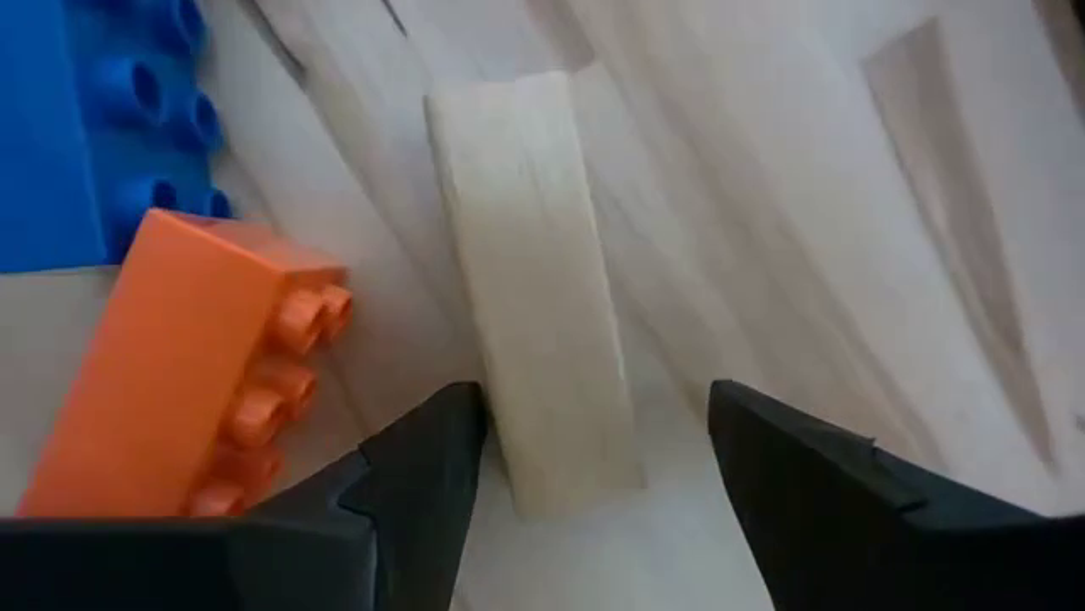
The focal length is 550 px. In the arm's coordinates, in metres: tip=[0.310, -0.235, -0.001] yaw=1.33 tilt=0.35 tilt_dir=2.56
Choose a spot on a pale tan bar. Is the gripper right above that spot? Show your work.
Pale tan bar: pixel (534, 291)
Spot straight below the gripper: (604, 401)
Offset right in the image: about -0.016 m
Offset up in the image: about 0.022 m
Image right, in the arm's axes = (cos(yaw), sin(yaw)) = (cos(1.33), sin(1.33)) = (0.238, 0.971)
Image up, in the arm's axes = (-sin(yaw), cos(yaw)) = (-0.971, 0.238)
Move = offset right * image right + offset up * image up = -0.016 * (0.238, 0.971) + 0.022 * (-0.971, 0.238) = (-0.025, -0.010) m
Goal = tip + move = (0.310, -0.235) + (-0.025, -0.010) = (0.285, -0.245) m
Length of the move = sqrt((-0.025)^2 + (-0.010)^2) = 0.027 m
Lined up (within 0.02 m)? 0.027 >= 0.02, so no
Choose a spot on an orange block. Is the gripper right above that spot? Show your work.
Orange block: pixel (187, 374)
Spot straight below the gripper: (604, 401)
Offset right in the image: about -0.064 m
Offset up in the image: about 0.010 m
Image right, in the arm's axes = (cos(yaw), sin(yaw)) = (cos(1.33), sin(1.33)) = (0.238, 0.971)
Image up, in the arm's axes = (-sin(yaw), cos(yaw)) = (-0.971, 0.238)
Move = offset right * image right + offset up * image up = -0.064 * (0.238, 0.971) + 0.010 * (-0.971, 0.238) = (-0.025, -0.060) m
Goal = tip + move = (0.310, -0.235) + (-0.025, -0.060) = (0.285, -0.295) m
Length of the move = sqrt((-0.025)^2 + (-0.060)^2) = 0.065 m
Lined up (within 0.02 m)? 0.065 >= 0.02, so no
